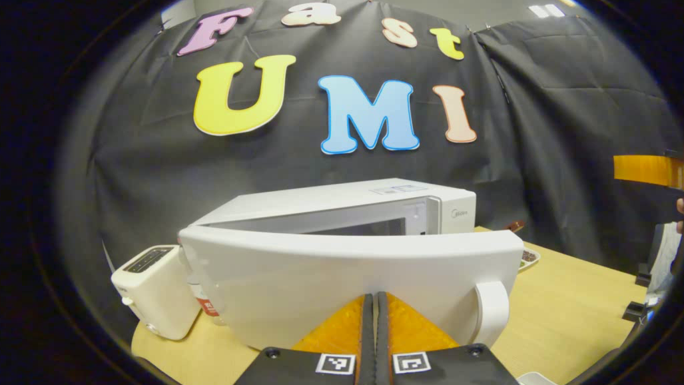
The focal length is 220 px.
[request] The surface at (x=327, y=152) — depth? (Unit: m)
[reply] Maybe 0.679 metres.
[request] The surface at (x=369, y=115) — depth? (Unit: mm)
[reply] I'd say 707 millimetres.
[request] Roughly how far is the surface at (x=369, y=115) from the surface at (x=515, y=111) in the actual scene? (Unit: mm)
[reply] About 872 millimetres, straight-line.
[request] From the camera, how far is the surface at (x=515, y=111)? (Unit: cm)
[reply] Close to 80.4 centimetres.
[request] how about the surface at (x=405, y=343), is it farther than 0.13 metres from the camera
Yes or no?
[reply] no
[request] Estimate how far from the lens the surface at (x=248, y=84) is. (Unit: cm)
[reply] About 58.7 centimetres from the camera.
